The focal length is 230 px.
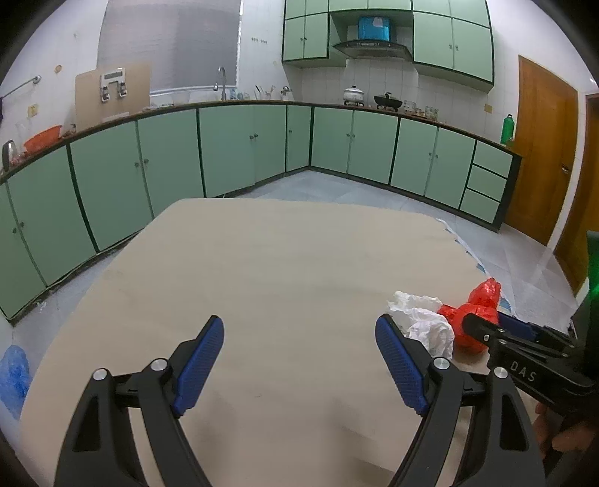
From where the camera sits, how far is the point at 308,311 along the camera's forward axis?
0.21 meters

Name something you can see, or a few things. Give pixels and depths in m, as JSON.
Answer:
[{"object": "bare beige bench", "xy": [281, 262], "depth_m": 0.270}]

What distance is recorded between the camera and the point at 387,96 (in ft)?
5.37

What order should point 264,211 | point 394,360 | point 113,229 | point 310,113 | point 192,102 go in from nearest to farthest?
point 394,360
point 264,211
point 113,229
point 192,102
point 310,113

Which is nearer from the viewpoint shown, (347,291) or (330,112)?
(347,291)

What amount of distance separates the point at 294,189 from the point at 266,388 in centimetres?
188.1

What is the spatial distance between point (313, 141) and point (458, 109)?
1.62m

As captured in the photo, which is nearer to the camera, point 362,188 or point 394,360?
point 394,360

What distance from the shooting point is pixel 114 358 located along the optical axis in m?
0.14

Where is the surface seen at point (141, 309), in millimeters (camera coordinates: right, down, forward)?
(-165, 57, 193)

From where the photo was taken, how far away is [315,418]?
5.13 inches

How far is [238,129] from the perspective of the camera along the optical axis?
1.48 meters

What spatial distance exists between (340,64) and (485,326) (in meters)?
2.88

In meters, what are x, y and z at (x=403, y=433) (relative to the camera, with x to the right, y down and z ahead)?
(0.074, 0.128, 0.115)

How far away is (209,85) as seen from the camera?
4.985ft

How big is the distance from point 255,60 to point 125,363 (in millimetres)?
2668

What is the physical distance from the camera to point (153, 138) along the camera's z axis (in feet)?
3.32

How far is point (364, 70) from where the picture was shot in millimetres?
1883
